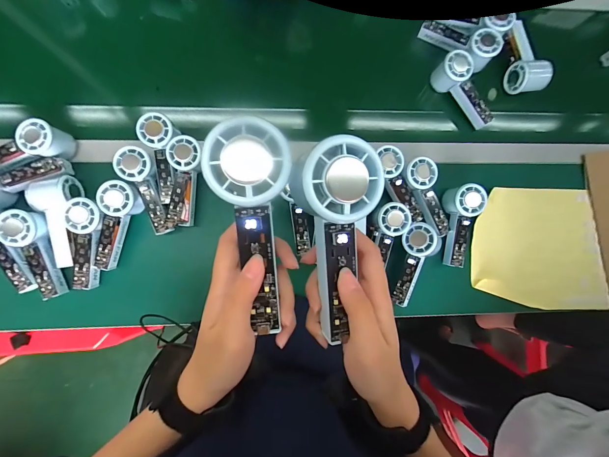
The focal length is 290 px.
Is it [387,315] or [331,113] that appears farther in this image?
[331,113]

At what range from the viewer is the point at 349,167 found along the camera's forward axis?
0.658 ft

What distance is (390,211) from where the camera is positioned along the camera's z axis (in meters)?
0.509

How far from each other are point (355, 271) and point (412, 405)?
12.5 cm

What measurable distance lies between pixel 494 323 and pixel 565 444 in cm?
40.7

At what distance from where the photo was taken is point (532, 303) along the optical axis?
1.961 feet

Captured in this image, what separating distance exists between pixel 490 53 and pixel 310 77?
40.1 centimetres

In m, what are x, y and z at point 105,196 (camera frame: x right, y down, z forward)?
(-0.326, -0.052, 0.481)

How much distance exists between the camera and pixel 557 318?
0.756 meters

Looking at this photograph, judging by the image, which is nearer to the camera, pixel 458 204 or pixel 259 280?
pixel 259 280

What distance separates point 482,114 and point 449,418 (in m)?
1.095

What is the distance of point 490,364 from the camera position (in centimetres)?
84.3

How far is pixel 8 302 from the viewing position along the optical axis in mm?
535

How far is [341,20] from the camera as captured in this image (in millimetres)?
669

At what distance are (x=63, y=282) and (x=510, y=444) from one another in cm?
79.2

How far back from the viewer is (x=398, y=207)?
0.512 m

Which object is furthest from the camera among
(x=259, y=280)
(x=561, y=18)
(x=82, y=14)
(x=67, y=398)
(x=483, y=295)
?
(x=67, y=398)

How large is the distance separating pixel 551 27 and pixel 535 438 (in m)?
1.055

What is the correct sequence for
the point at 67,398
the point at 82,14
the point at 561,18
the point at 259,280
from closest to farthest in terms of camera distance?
the point at 259,280
the point at 82,14
the point at 561,18
the point at 67,398

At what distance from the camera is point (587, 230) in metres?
0.592

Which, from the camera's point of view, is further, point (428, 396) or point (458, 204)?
point (428, 396)

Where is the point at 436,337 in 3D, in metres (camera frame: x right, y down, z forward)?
(0.484, 0.401, 1.079)

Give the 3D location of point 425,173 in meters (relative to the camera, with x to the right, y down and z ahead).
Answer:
(0.213, -0.097, 0.519)
